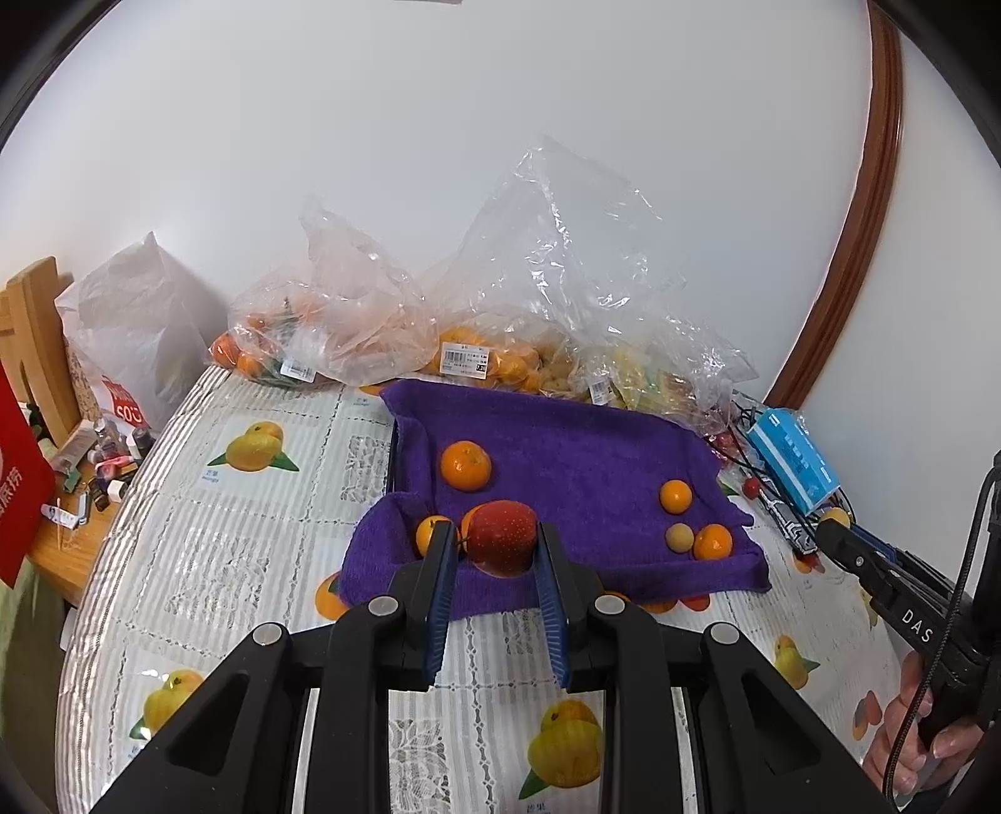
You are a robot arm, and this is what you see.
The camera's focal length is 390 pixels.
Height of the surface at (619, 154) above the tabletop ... 30.9 cm
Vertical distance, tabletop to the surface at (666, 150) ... 34.5 cm
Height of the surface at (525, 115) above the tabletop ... 32.1 cm
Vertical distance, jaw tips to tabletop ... 14.1 cm
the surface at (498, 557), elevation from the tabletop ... 15.3 cm
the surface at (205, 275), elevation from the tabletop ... 6.0 cm
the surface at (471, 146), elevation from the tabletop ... 26.3 cm
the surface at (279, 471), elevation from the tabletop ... 0.0 cm
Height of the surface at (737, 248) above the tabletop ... 25.5 cm
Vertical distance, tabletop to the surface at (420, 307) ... 11.7 cm
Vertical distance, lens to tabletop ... 25.0 cm
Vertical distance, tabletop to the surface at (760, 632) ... 0.0 cm
